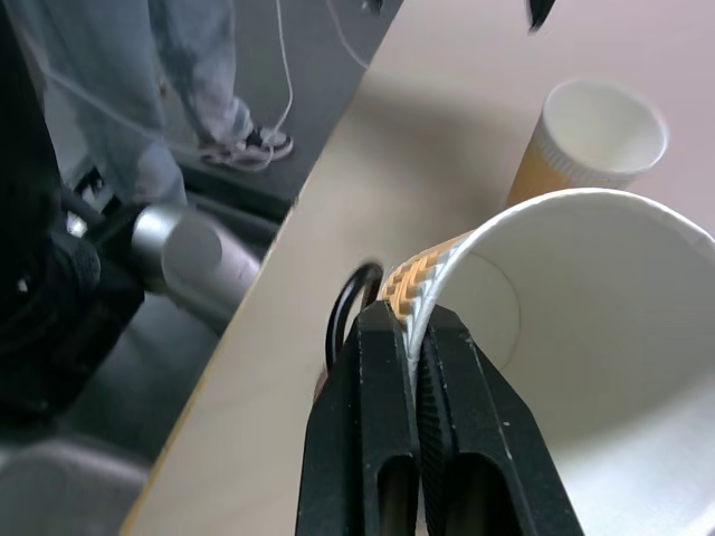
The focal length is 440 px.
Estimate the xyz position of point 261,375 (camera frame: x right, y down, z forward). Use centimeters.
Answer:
(-5.3, 6.4, 26.2)

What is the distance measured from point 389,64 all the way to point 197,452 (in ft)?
1.115

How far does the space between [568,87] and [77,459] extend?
0.461 meters

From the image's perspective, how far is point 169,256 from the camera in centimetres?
40.6

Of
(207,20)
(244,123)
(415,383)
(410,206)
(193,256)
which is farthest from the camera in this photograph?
(244,123)

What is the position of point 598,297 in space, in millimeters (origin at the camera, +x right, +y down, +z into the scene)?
(67, 8, 119)

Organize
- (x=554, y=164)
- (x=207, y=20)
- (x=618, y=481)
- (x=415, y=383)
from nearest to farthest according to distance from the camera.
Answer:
(x=415, y=383) < (x=618, y=481) < (x=554, y=164) < (x=207, y=20)

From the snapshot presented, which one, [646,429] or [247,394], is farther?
[247,394]

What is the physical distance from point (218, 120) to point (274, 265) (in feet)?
2.812

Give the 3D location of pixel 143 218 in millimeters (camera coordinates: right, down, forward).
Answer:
(-192, -46, 404)

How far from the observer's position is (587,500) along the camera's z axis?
111 mm

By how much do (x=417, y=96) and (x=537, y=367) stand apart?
0.950 feet

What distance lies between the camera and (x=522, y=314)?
0.489 ft

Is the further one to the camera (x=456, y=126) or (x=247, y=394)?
(x=456, y=126)

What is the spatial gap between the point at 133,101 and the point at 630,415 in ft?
2.995

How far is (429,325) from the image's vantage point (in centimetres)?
7.5

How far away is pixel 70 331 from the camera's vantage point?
34.2 centimetres

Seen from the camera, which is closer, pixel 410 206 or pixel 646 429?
pixel 646 429

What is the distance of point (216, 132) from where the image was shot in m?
1.058

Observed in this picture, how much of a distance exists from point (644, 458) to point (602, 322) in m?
0.035

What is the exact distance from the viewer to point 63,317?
33.4cm

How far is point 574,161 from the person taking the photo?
242 millimetres

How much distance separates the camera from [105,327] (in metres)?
0.372
